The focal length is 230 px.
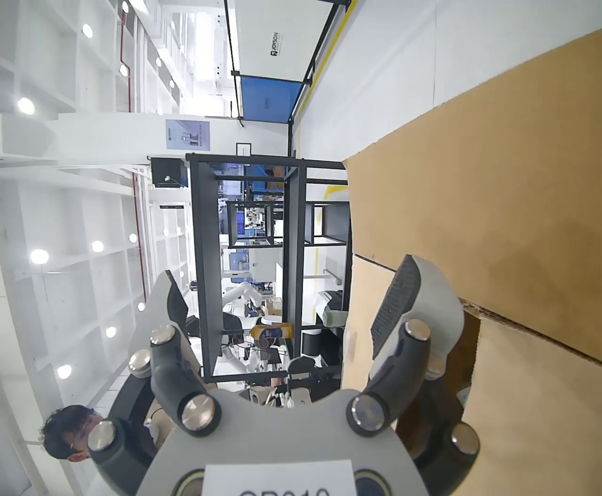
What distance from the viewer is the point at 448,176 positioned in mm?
129

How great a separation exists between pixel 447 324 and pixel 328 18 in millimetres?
2938

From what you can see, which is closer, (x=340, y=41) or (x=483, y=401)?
(x=483, y=401)

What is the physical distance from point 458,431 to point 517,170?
0.337ft

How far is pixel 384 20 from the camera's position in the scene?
137.4 cm

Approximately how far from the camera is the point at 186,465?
49 mm

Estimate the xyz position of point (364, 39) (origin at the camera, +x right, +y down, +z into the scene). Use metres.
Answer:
(0.548, -1.601, 1.632)

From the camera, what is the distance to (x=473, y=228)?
11.9cm

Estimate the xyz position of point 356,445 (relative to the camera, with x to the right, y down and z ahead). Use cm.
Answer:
(1.5, 4.6, 5.2)

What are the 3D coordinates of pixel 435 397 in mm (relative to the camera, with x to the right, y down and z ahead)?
(49, 51, 75)

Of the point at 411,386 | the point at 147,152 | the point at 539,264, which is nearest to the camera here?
the point at 411,386

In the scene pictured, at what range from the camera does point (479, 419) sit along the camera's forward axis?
0.130 m

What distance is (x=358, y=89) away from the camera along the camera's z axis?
1.762m

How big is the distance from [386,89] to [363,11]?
0.826 meters

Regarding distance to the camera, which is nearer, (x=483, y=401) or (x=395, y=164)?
(x=483, y=401)

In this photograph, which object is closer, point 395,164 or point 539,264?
point 539,264

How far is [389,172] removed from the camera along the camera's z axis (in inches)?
7.40

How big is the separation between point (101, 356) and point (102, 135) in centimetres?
380.2

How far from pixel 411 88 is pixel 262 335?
1.492m

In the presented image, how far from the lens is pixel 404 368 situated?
0.216 ft

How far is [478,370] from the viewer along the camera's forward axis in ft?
0.431

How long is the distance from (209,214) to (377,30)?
5.771 feet

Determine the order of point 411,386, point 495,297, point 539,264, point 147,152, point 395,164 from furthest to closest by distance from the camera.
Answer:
point 147,152
point 395,164
point 495,297
point 539,264
point 411,386
